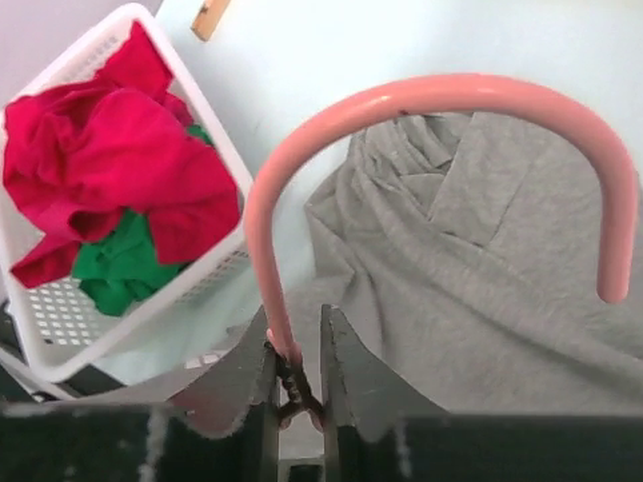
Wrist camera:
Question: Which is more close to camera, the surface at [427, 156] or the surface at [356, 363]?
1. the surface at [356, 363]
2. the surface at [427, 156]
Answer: 1

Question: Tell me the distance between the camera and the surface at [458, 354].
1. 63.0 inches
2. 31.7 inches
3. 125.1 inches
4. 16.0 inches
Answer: 4

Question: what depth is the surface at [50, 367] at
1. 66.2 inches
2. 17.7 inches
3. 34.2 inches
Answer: 2

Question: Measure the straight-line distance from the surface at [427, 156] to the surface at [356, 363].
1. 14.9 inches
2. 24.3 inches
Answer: 1

